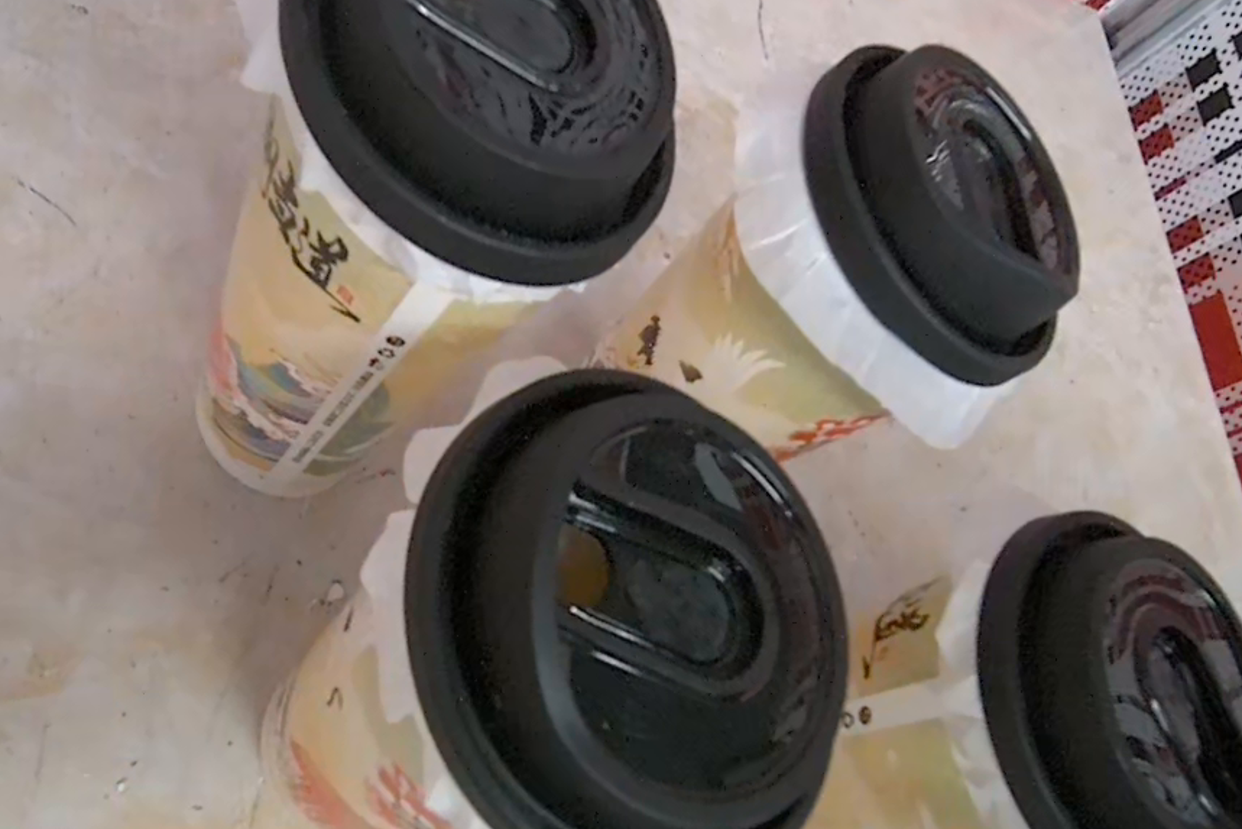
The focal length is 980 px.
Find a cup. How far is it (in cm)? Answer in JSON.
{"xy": [863, 298], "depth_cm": 23.1}
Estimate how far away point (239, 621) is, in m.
0.318
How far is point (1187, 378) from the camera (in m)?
0.651
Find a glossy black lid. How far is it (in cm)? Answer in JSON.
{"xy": [940, 201], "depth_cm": 22.2}
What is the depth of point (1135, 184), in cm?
69.6
